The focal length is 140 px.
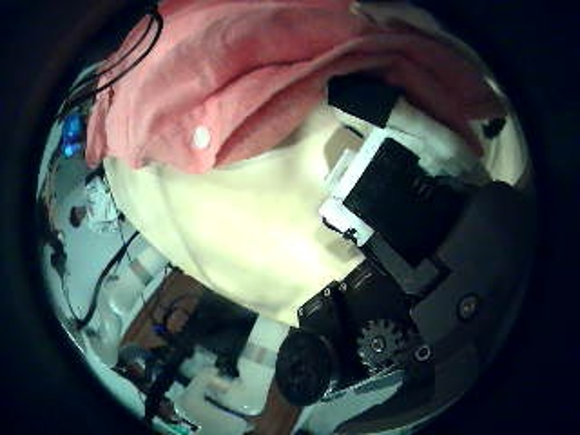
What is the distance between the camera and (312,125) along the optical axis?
0.213 ft

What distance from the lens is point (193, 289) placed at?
1.30 metres

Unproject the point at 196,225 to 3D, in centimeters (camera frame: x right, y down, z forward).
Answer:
(-11.1, 1.5, 15.3)

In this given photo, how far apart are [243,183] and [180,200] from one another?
0.10 m

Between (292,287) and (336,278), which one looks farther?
(292,287)

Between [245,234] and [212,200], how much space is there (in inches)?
1.79

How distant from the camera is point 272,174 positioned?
0.09 metres

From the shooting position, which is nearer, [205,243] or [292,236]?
[292,236]

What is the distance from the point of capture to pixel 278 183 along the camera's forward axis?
9.0cm

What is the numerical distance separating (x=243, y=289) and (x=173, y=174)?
21.0 cm

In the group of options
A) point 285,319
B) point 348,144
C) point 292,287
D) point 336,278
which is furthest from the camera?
point 285,319

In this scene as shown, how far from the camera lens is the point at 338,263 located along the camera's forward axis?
0.376ft

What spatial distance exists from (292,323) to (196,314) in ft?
1.02

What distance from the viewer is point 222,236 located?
0.479ft

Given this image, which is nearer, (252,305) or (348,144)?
(348,144)

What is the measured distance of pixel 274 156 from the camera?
0.08 meters

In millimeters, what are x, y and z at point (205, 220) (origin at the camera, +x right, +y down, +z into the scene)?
(-89, 7, 140)

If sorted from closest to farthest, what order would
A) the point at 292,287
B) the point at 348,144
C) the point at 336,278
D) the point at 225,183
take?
the point at 348,144 < the point at 225,183 < the point at 336,278 < the point at 292,287

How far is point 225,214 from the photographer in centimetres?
12.3

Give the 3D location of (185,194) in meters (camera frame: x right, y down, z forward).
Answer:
(-0.109, -0.021, 0.128)

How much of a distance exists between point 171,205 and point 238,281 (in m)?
0.16

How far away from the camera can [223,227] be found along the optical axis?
135 millimetres
